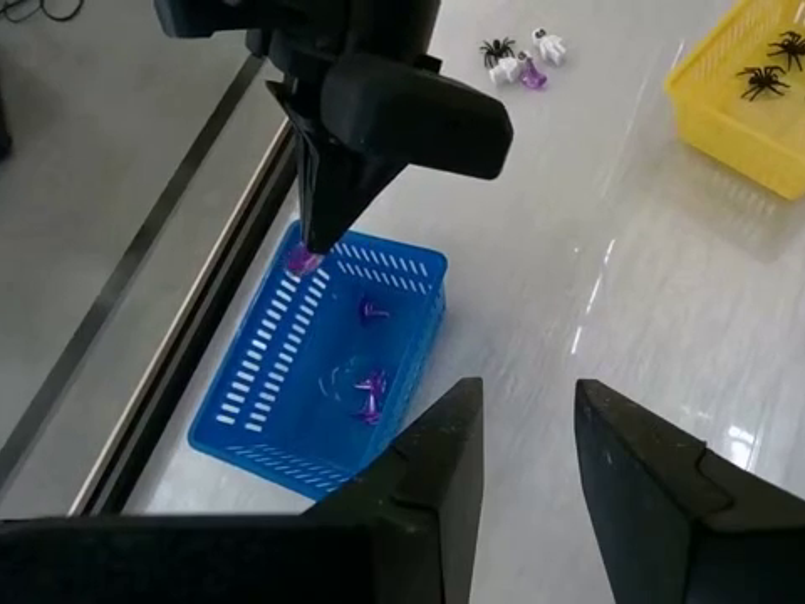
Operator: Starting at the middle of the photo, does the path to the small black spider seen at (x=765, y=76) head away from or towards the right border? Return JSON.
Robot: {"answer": "towards"}
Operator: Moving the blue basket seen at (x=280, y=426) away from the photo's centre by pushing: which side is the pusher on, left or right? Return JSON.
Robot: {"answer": "right"}
